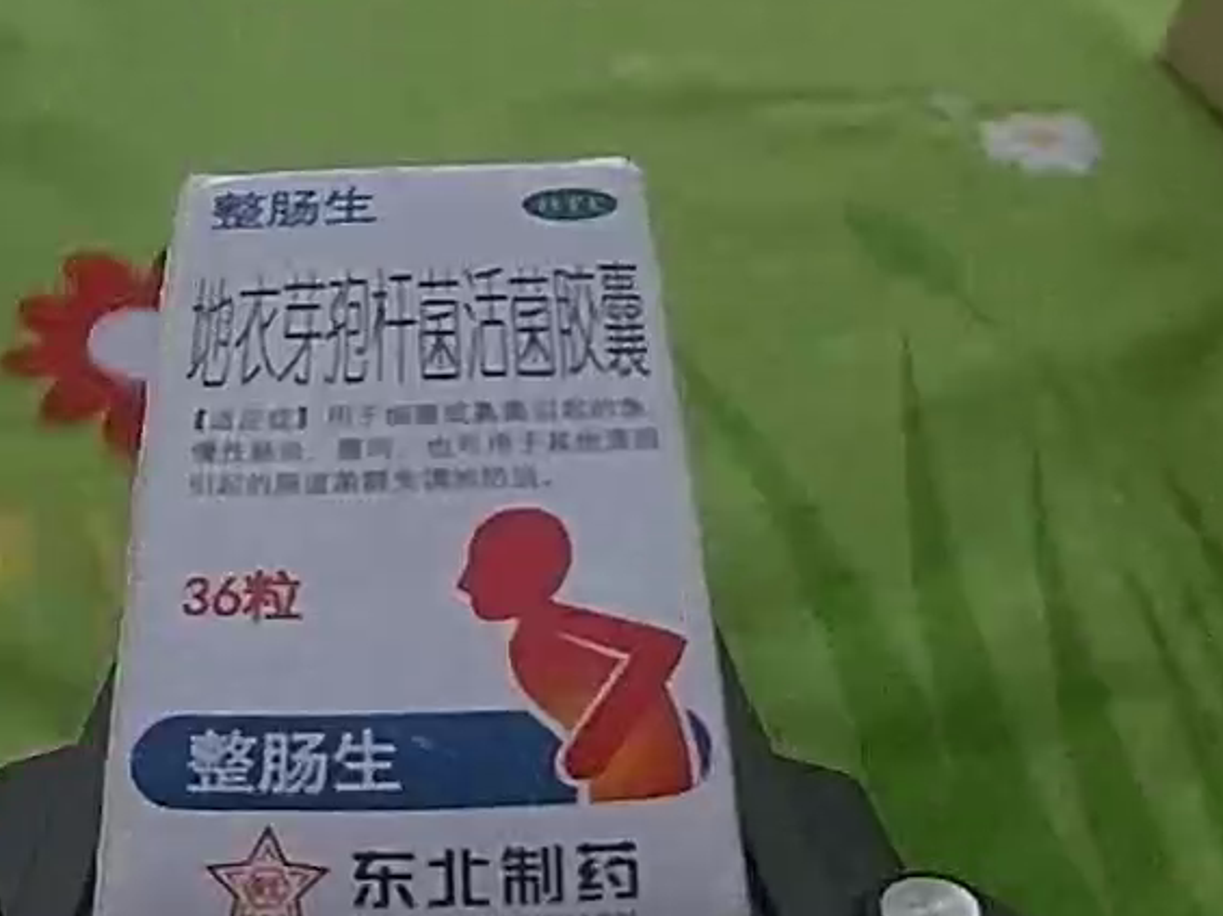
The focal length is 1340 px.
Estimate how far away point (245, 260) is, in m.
0.11
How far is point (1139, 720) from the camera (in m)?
0.12
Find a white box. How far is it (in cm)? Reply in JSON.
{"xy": [421, 804], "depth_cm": 8.0}
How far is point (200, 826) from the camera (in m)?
0.08
